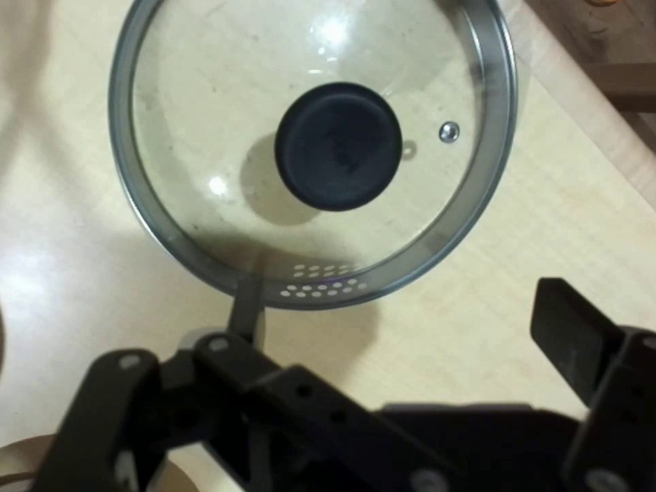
1. the depth at point <374, 437> (inches)? Round it. Say it as you would aloud.
Three inches
2. I need to know which is nearer the camera, point <121, 147> or the lid at pixel <338, 147>.
The lid at pixel <338, 147>
3. What depth would a depth sensor at the camera report for point <509, 89> (inches)? Round it. Say it as you would aloud.
Eleven inches
4. From the camera, how far is point <111, 301> (inches)? Round it. Say it as you would aloud.
Twelve inches
5. does the camera sit more than 3 inches from point <357, 98>
Yes
